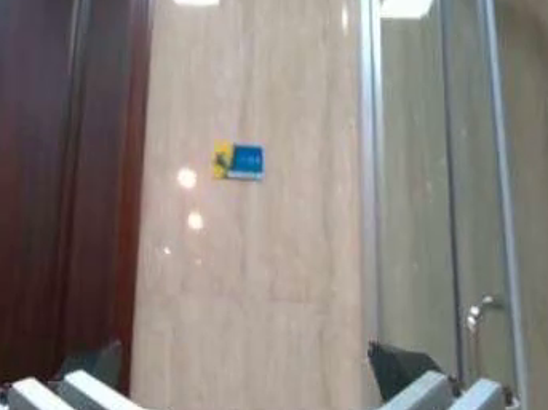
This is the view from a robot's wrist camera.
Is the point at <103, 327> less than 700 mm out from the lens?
No
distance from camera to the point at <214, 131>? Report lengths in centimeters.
121.8 cm
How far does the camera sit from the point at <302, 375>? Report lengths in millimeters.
1171 mm
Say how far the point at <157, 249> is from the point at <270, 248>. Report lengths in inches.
10.2 in
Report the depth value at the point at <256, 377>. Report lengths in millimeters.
1150 mm
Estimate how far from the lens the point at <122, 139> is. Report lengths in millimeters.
1168 mm
